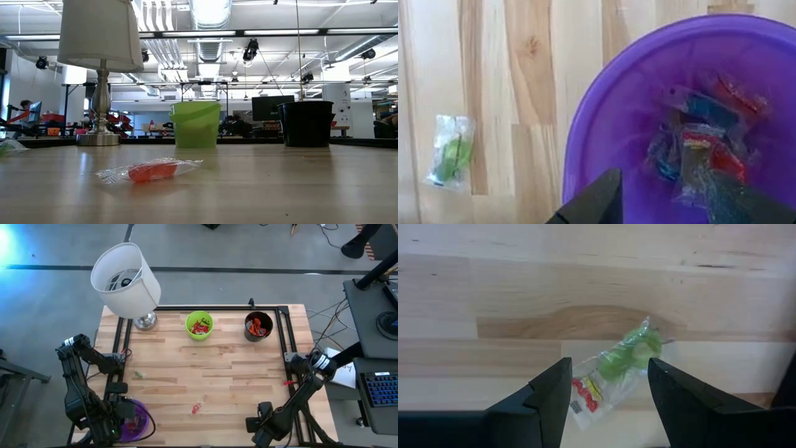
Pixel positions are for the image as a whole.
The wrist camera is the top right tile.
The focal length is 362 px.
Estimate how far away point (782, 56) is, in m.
0.187
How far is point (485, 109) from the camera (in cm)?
33.1
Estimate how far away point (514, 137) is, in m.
0.332
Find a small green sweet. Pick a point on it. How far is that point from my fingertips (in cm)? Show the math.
Where the fingertips would meet: pixel (666, 184), depth ≈ 11.0 cm
Small green sweet: pixel (450, 149), depth ≈ 33.5 cm
Ahead = object depth - fingertip depth = 33.5 - 11.0 = 22.5 cm
Right of the fingertips ≈ -18.1 cm
Down from the fingertips ≈ 0.7 cm
Distance = sqrt(ahead^2 + right^2 + down^2) = sqrt(22.5^2 + (-18.1)^2 + 0.7^2) = 28.9 cm
